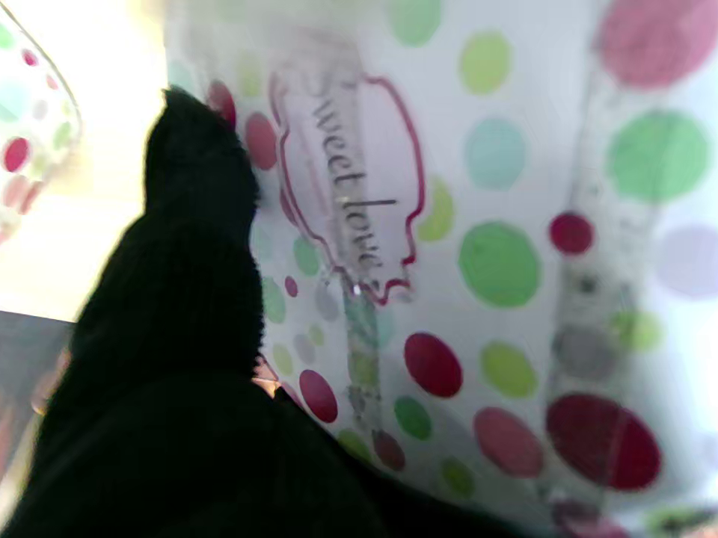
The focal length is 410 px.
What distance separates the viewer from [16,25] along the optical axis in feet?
0.417

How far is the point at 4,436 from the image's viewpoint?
71.5 cm

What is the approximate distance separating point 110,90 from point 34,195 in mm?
49

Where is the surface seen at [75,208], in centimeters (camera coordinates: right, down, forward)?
(-17.7, -3.8, 24.7)

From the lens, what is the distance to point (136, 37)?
0.406 feet

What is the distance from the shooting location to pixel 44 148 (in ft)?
0.472

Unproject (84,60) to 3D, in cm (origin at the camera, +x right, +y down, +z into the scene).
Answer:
(-9.5, -7.2, 13.7)

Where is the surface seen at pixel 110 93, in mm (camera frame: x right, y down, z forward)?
(-94, -66, 150)

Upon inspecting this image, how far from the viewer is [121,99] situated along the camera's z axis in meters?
0.151

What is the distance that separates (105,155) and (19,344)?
82.8 cm

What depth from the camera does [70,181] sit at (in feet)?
0.714

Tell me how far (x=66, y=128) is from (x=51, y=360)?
827mm

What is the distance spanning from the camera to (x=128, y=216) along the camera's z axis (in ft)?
0.797

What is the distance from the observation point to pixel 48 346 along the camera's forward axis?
2.566 feet

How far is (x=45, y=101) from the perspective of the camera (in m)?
0.140
